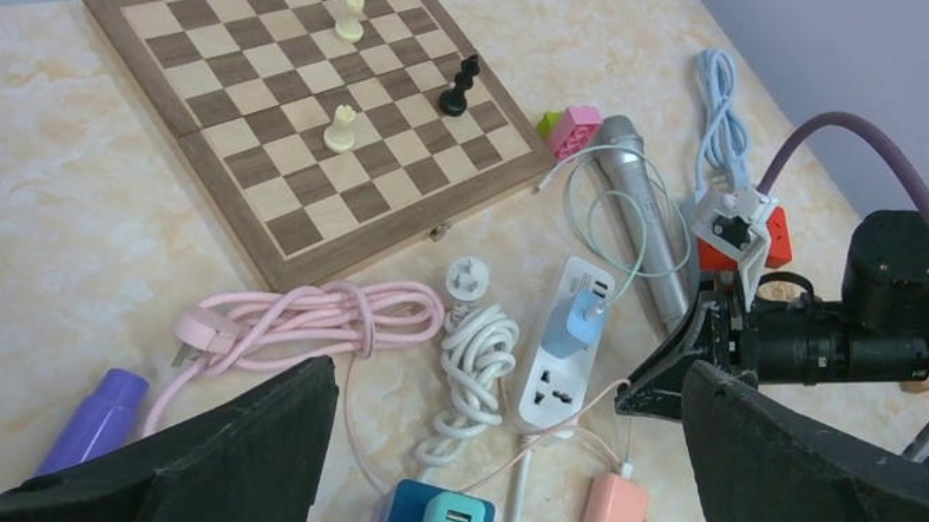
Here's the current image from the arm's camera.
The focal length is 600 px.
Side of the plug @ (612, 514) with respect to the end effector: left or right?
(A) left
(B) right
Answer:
(B) right
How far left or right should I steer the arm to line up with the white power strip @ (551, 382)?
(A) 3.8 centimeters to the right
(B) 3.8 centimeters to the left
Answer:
(A) 3.8 centimeters to the right
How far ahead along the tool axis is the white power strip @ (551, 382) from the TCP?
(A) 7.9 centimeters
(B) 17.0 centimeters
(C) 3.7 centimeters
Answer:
(B) 17.0 centimeters
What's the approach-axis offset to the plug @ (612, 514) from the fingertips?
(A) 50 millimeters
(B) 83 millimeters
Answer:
(B) 83 millimeters
